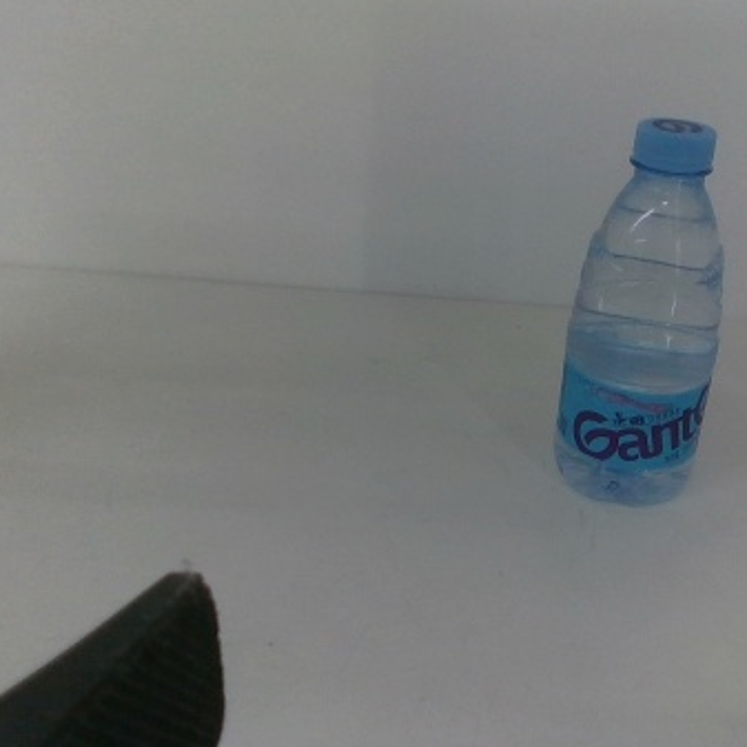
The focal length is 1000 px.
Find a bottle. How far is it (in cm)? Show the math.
Pixel: (643, 324)
Opposite edges: (610, 499), (685, 123)
Span in pixels = √((685 − 610)² + (499 − 123)²) = 383 px
True span ≈ 16.1 cm
Distance = focal length × true span ÷ span in pixels = 1000 × 16.1 ÷ 383 = 42.0 cm
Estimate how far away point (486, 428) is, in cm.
49.7
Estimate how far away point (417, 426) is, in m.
0.494
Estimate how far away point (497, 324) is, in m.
0.613
